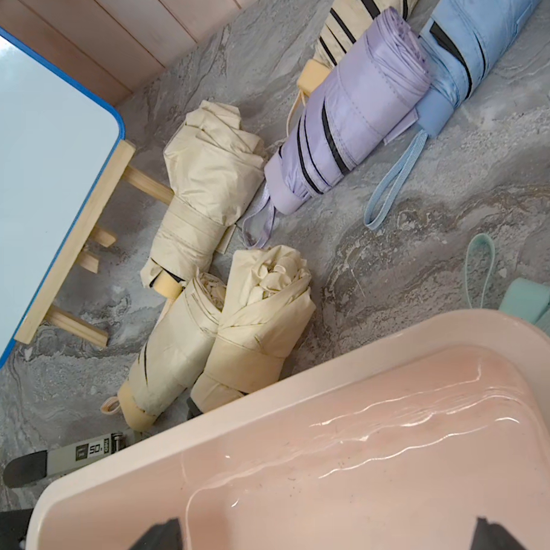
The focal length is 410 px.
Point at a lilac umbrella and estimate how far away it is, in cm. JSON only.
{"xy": [366, 96], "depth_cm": 28.6}
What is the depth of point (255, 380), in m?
0.32
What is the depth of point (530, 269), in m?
0.26
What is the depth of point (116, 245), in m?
0.52
